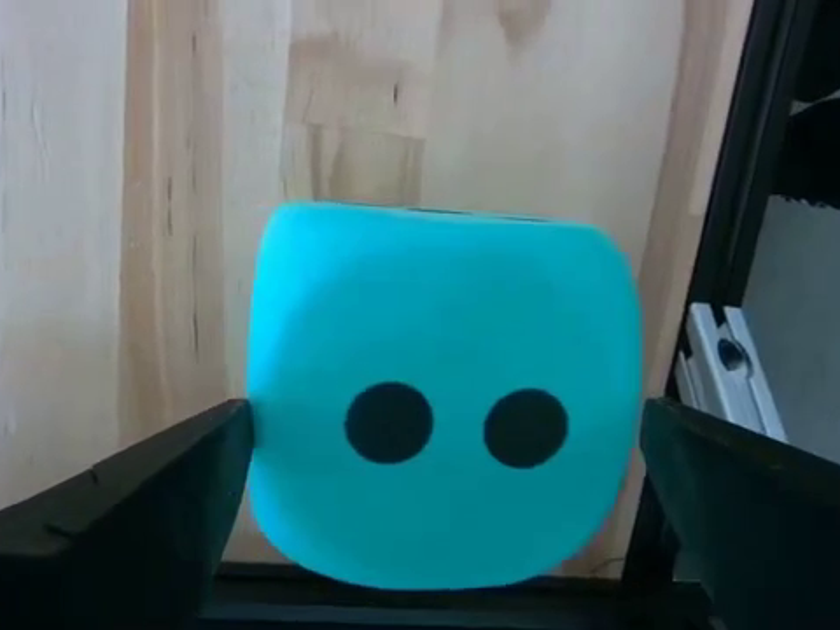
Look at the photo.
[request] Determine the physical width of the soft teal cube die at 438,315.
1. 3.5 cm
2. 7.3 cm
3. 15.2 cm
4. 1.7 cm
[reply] 2
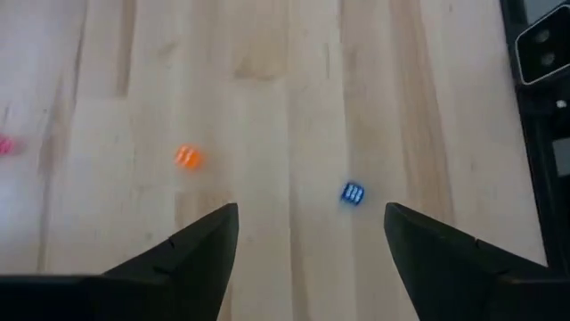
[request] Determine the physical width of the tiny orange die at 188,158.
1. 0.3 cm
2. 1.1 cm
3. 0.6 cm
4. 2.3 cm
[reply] 4
